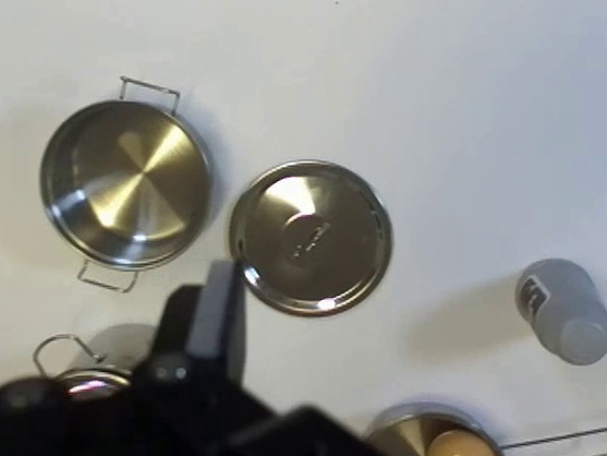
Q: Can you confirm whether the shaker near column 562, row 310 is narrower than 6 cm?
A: Yep.
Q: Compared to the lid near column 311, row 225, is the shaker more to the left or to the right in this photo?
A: right
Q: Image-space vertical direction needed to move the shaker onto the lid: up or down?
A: up
